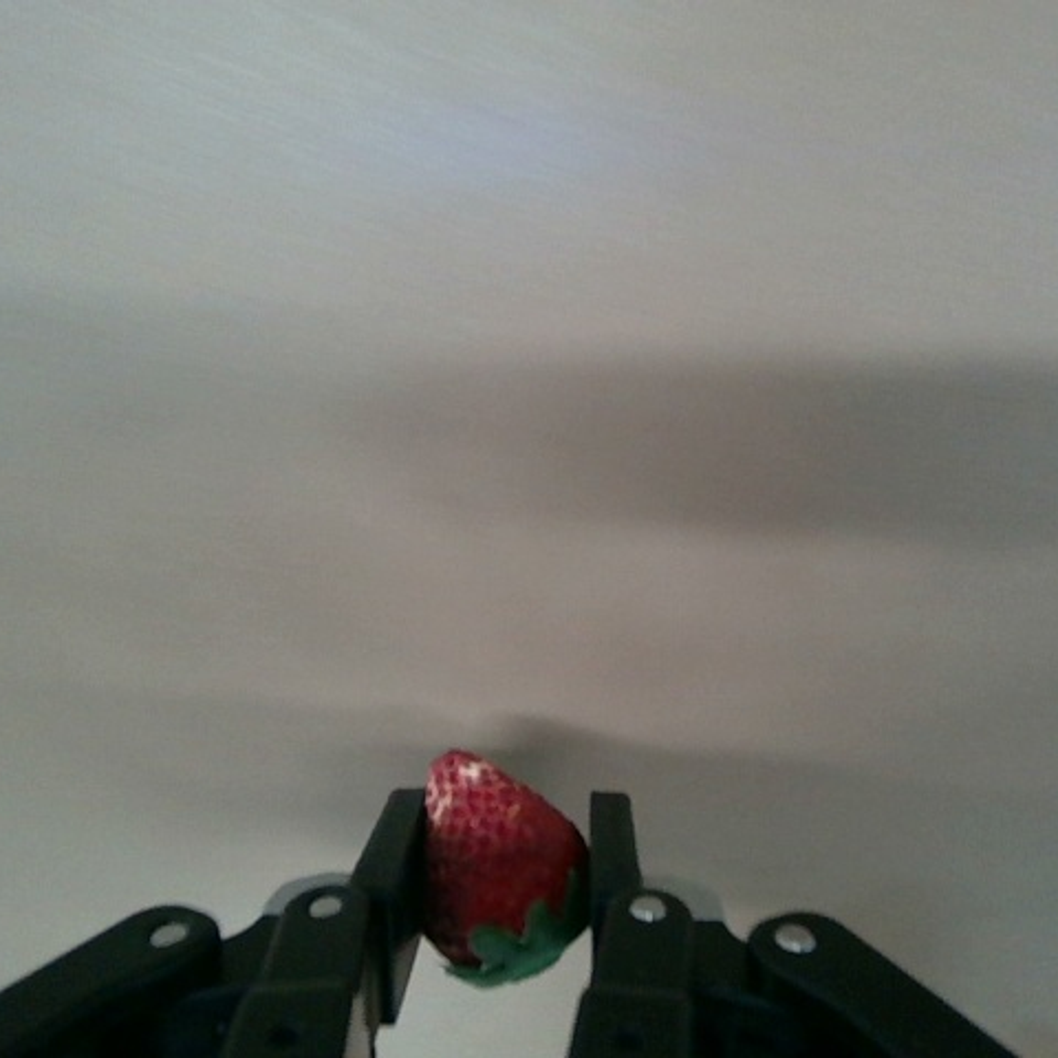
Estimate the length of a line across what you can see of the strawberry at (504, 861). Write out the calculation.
Physical size ~ 3.3 cm
Edges: (504, 770), (504, 984)
Size in the image = 984 - 770 = 214 px
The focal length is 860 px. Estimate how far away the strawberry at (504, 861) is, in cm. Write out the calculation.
Depth = focal length * physical size / size in the image = 860 * 3.3 / 214 = 13.3 cm
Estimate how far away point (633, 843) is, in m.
0.138
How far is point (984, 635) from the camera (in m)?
0.157
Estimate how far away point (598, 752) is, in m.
0.173
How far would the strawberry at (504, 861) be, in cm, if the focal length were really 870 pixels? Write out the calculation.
Depth = focal length * physical size / size in the image = 870 * 3.3 / 214 = 13.4 cm
